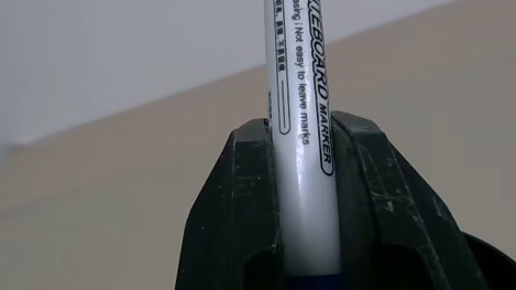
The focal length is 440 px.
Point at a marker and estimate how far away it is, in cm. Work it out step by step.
Pixel: (299, 97)
Edge pixels: (268, 69), (325, 65)
Size in the image = √((325 - 268)² + (69 - 65)²) = 57 px
Actual size ≈ 1.2 cm
Depth = focal length × actual size / size in the image = 440 × 1.2 / 57 = 9.3 cm
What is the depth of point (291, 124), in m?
0.087
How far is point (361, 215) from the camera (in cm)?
6.6
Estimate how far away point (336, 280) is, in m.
0.076
